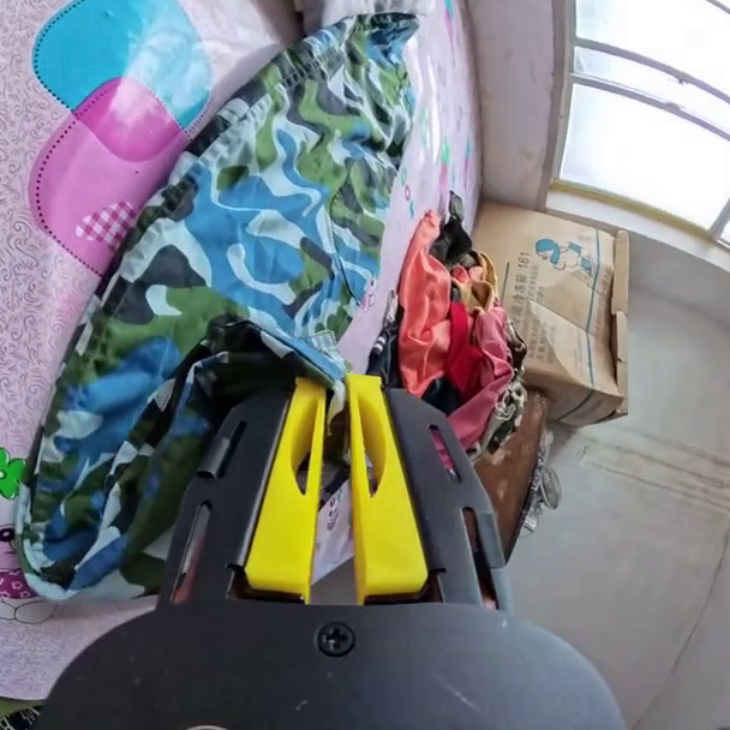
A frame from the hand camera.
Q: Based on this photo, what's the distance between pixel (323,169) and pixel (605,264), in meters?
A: 2.209 m
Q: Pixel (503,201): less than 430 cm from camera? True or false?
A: true
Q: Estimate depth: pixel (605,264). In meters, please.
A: 1.825 m
